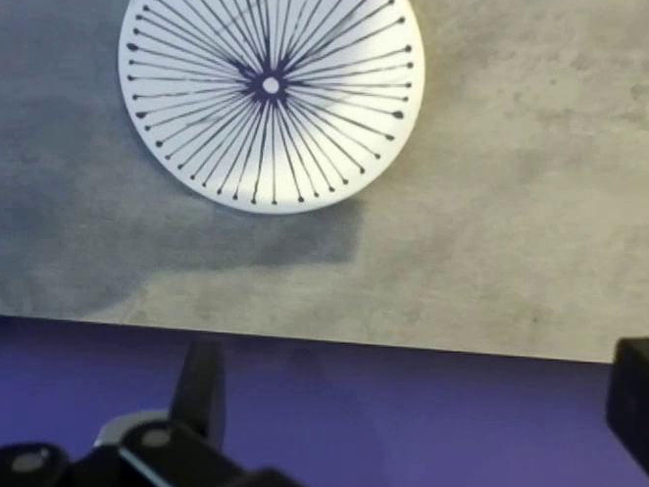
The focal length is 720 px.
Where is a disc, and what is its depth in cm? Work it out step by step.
Position in the image: (270, 141)
Endpoints: (118, 70), (424, 70)
Size in the image = 424 - 118 = 306 px
Real size: about 10.4 cm
Distance = focal length * real size / size in the image = 720 * 10.4 / 306 = 24.5 cm
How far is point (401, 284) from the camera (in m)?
0.303
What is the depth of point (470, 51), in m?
0.241
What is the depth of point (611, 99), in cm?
24.7
